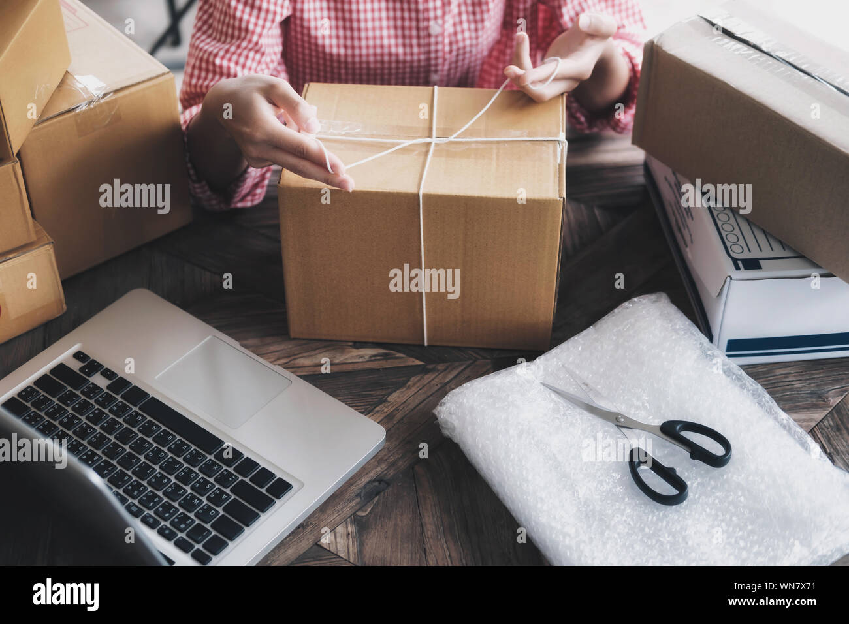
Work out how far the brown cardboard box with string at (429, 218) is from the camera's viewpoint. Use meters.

1.26

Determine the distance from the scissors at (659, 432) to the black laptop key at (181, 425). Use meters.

0.48

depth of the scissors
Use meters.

1.22

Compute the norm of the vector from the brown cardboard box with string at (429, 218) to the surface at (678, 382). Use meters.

0.31

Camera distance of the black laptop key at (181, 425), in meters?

1.24

